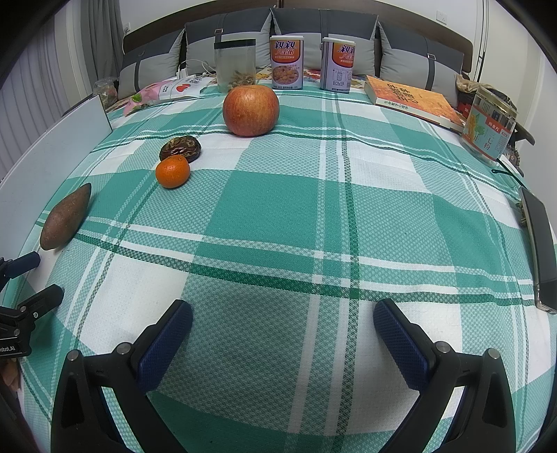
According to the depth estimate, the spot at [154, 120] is 0.297 metres from the camera.
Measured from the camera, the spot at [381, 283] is 0.117 metres away.
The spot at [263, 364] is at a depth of 0.093 metres.
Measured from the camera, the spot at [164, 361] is 0.070 metres away.
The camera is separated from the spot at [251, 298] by 0.114 metres.
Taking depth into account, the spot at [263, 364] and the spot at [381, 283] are 0.081 metres apart.
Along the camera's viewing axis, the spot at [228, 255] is 0.130 metres out.
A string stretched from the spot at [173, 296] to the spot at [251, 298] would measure 0.048 metres.
